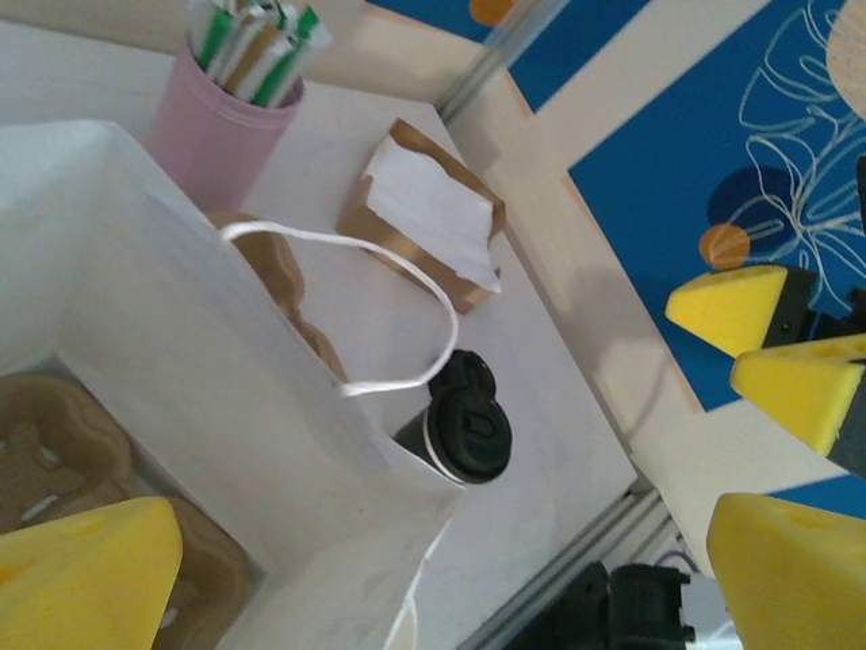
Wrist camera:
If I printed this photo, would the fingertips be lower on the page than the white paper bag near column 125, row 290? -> Yes.
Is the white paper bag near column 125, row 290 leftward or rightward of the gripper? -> It's left for the white paper bag near column 125, row 290.
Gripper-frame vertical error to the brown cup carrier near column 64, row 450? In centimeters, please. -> The gripper should go 15.9 cm down.
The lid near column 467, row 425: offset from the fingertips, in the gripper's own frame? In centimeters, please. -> Move the gripper 2.5 cm to the right, 20.1 cm down and 30.0 cm forward.
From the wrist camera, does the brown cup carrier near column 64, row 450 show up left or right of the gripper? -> I'd say left.
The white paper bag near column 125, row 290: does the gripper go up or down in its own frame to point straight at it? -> You'd move down.
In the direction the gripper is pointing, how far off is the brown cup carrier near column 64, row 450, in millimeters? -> Around 214 mm forward.
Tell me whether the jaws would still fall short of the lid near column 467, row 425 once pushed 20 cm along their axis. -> Yes.
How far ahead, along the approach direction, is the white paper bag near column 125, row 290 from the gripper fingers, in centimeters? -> I'd say 17.9 cm.
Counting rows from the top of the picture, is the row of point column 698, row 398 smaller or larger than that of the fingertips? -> The row number is smaller for point column 698, row 398.
